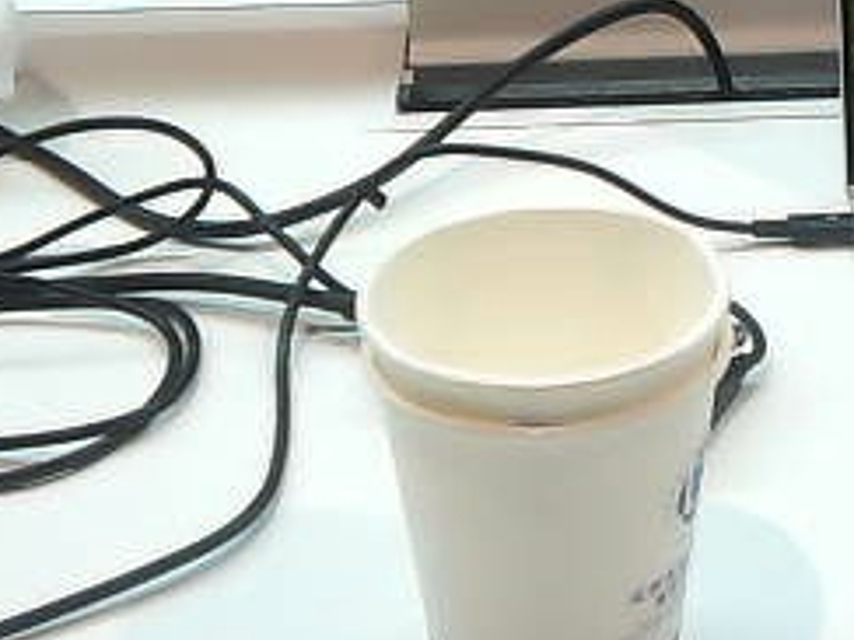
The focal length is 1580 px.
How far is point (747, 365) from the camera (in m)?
0.45
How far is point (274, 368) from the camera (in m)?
0.46
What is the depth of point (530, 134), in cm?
61.3
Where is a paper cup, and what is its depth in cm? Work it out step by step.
Position in the image: (544, 456)
Edges: (403, 509), (707, 441)
Span in the image = sqrt((707 - 403)**2 + (509 - 441)**2) = 312 px
Physical span ~ 6.1 cm
Distance from the camera = focal length * physical span / span in the image = 1580 * 6.1 / 312 = 30.9 cm
